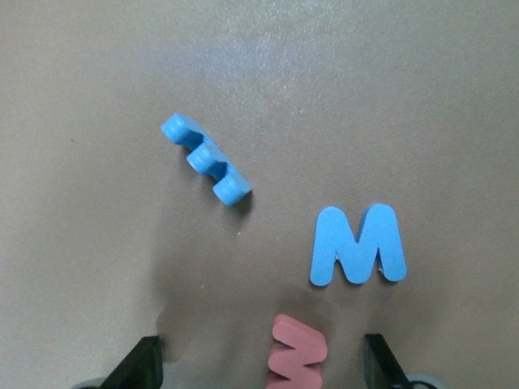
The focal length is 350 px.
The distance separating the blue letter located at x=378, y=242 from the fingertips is 7.3 cm.
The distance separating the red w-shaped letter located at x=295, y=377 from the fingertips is 2.7 cm.
